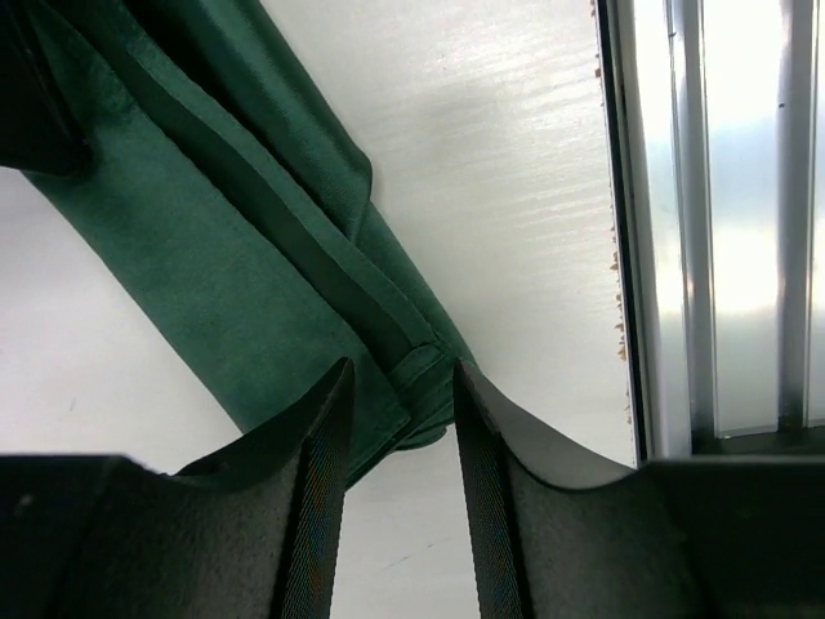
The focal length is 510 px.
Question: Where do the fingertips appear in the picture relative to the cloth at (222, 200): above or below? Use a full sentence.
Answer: In the picture, the fingertips are below the cloth at (222, 200).

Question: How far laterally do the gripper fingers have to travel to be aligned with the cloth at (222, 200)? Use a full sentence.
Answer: The TCP must translate sideways to align with the cloth at (222, 200), by 6.0 cm to the left.

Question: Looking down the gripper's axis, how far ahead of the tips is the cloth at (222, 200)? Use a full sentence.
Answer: Projected onto the approach axis, the distance from the fingertips to the cloth at (222, 200) comes to 5.4 cm.

